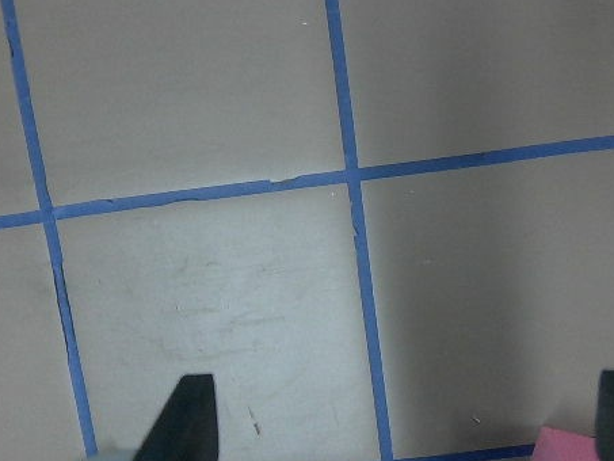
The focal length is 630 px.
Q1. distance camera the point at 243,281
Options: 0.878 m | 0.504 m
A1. 0.504 m

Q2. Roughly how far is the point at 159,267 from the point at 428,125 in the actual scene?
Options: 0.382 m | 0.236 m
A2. 0.236 m

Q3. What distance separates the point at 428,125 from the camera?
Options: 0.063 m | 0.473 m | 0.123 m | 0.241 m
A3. 0.473 m

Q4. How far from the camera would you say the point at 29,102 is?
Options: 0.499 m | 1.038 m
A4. 0.499 m

